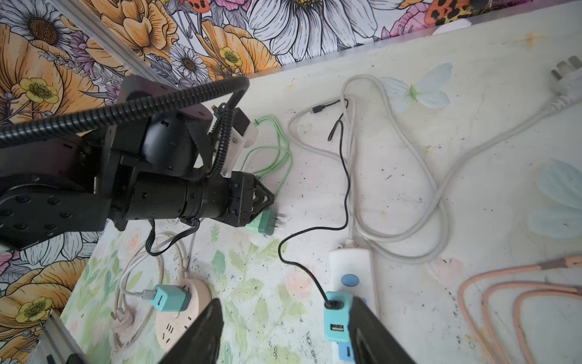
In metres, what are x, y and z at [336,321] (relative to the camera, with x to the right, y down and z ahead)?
(0.049, 0.115, 0.194)

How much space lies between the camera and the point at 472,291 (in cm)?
21.4

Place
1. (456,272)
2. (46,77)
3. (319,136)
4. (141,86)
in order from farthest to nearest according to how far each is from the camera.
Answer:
(46,77), (319,136), (456,272), (141,86)

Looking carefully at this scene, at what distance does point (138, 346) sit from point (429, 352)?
0.482 meters

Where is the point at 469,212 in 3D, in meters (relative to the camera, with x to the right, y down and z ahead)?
(0.217, 0.022, 0.239)

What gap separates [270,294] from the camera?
31.1cm

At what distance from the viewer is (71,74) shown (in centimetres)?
57.3

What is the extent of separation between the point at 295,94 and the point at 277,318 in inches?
16.06

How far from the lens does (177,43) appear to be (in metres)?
0.586

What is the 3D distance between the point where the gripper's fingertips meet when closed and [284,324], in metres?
0.226

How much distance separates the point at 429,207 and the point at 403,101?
0.172 m

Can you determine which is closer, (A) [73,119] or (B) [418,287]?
(A) [73,119]

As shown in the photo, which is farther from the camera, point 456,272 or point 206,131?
point 456,272

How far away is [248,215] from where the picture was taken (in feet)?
0.869

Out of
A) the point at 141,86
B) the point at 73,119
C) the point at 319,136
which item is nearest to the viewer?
the point at 73,119

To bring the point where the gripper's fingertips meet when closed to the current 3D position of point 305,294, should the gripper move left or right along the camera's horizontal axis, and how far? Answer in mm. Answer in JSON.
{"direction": "right", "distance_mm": 30}

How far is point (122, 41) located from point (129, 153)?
0.728 meters

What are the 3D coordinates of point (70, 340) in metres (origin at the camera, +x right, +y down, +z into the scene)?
(-0.522, 0.335, 0.493)

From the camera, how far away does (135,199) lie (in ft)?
0.598

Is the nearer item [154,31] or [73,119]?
[73,119]

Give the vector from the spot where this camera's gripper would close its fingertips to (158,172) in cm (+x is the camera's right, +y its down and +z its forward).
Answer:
(-11.2, -6.7, 8.7)

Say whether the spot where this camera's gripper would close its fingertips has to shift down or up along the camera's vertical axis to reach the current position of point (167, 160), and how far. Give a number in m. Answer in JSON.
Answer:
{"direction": "up", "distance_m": 0.076}

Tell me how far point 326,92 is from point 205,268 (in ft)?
1.311

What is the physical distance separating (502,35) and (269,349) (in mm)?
537

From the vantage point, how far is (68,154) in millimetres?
164

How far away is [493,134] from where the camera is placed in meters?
0.258

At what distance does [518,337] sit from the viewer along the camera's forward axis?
188 mm
